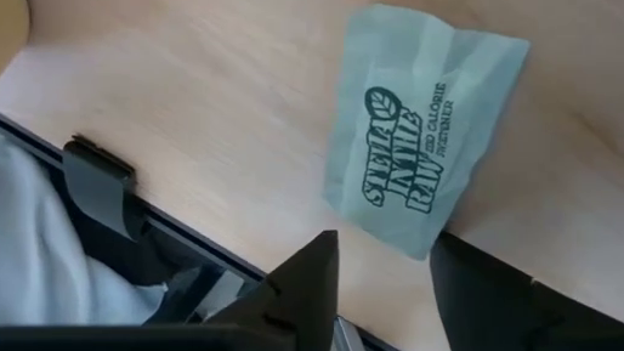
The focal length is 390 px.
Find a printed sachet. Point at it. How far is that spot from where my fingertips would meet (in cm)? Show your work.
Where the fingertips would meet: pixel (382, 244), depth: about 10.9 cm
Printed sachet: pixel (423, 128), depth: about 8.7 cm
Ahead = object depth - fingertip depth = 8.7 - 10.9 = -2.2 cm
Right of the fingertips: about 0.7 cm
Down from the fingertips: about -2.9 cm
Total distance = sqrt(ahead^2 + right^2 + down^2) = sqrt((-2.2)^2 + 0.7^2 + (-2.9)^2) = 3.7 cm
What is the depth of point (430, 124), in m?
0.086
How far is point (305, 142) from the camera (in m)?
0.101
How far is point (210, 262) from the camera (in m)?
0.162
